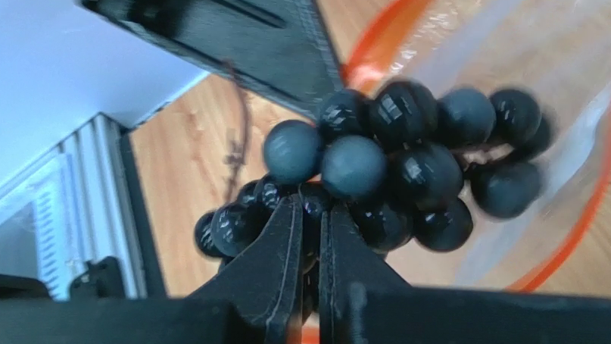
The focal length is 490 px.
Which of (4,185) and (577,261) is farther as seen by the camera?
(4,185)

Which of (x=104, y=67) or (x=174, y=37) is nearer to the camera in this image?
(x=174, y=37)

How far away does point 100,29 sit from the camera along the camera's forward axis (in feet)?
1.840

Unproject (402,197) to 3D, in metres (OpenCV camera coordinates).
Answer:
(0.028, 0.007, 0.141)

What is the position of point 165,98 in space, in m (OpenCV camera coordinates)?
(-0.193, -0.102, 0.671)

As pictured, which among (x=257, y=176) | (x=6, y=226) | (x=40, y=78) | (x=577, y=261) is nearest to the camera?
(x=577, y=261)

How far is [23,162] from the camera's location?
678 mm

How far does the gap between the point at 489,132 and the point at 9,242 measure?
670 mm

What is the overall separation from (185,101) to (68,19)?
15.5 cm

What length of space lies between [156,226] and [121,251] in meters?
0.047

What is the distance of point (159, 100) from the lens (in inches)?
26.51

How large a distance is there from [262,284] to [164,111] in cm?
54.2

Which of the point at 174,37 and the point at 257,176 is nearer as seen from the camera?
the point at 174,37

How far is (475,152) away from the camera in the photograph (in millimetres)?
155

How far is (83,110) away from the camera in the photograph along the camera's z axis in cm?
64.3

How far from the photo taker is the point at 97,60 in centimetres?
59.2

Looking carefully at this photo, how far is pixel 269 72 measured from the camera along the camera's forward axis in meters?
0.161

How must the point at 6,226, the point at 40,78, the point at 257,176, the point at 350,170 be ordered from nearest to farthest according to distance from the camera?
1. the point at 350,170
2. the point at 257,176
3. the point at 40,78
4. the point at 6,226

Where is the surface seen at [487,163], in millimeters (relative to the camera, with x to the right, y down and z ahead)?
(59, -3, 157)

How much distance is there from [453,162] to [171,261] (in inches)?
16.41

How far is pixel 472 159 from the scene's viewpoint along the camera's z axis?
6.14 inches

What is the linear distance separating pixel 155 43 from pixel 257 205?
7.0 centimetres

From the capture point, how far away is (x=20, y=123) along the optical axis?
2.045 ft
